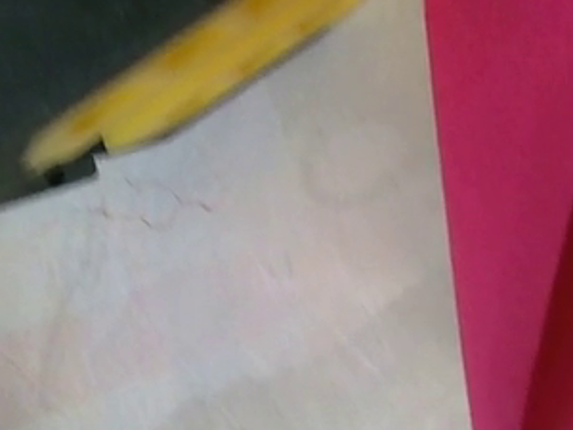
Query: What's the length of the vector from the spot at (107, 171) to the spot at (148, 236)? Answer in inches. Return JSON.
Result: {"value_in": 0.8}
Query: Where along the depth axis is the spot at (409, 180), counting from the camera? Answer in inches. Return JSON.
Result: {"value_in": 4.6}
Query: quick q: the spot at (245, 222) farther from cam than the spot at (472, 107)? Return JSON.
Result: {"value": true}
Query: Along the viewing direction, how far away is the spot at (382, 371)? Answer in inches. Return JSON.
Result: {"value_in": 5.2}
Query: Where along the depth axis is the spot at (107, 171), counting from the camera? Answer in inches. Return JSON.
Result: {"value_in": 7.8}
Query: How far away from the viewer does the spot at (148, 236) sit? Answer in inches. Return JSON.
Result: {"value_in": 7.5}
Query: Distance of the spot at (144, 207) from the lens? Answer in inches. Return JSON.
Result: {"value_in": 7.4}
